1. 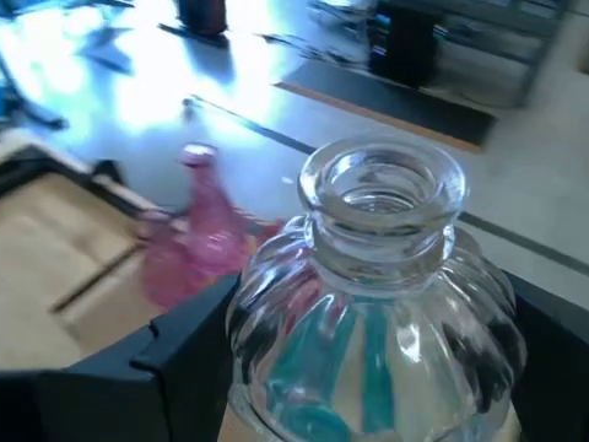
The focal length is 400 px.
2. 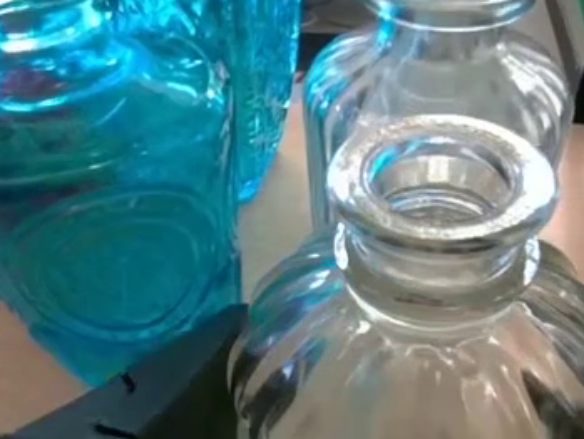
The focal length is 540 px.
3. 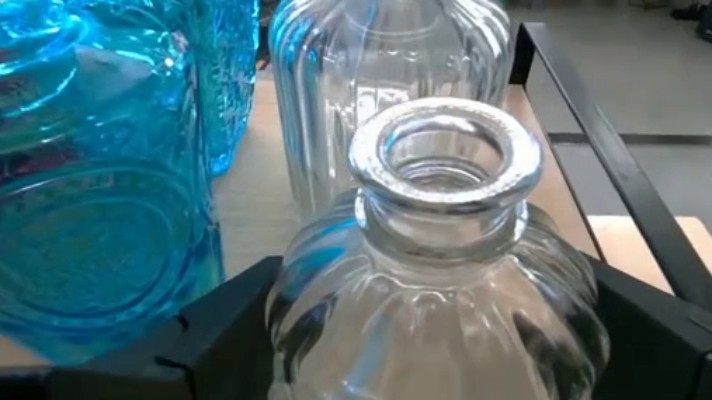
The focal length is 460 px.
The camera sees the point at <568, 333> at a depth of 0.07 m.
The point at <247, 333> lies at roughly 0.08 m from the camera.
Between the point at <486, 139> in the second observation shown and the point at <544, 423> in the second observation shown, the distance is 0.04 m.
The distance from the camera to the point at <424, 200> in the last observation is 0.06 m.
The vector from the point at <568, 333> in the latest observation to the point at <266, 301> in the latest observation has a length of 0.05 m.
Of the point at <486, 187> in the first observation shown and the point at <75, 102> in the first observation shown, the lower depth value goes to the point at <486, 187> in the first observation shown.
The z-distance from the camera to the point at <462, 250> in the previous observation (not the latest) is 0.06 m.
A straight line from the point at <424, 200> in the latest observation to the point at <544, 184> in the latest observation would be 0.14 m long.
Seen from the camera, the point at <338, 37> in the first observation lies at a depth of 3.33 m.
